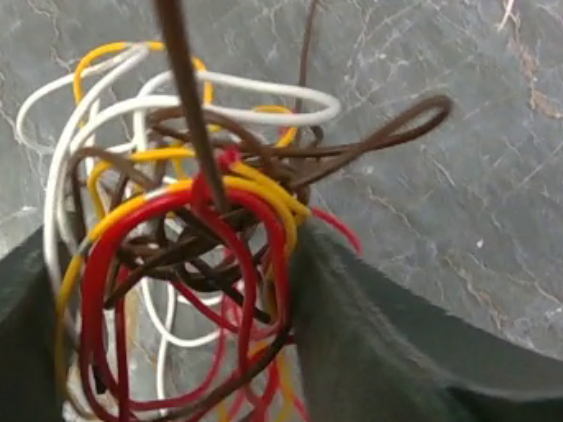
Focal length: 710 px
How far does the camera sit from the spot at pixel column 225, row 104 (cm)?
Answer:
About 23.6 centimetres.
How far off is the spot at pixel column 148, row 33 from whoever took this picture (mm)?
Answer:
About 242 millimetres.
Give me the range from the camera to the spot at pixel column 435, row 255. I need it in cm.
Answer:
About 22.5 centimetres.
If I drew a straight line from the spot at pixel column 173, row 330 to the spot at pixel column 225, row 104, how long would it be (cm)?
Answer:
About 7.6 centimetres.
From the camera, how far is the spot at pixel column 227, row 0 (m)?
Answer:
About 0.247 metres.
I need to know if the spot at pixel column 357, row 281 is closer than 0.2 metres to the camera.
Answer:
Yes.
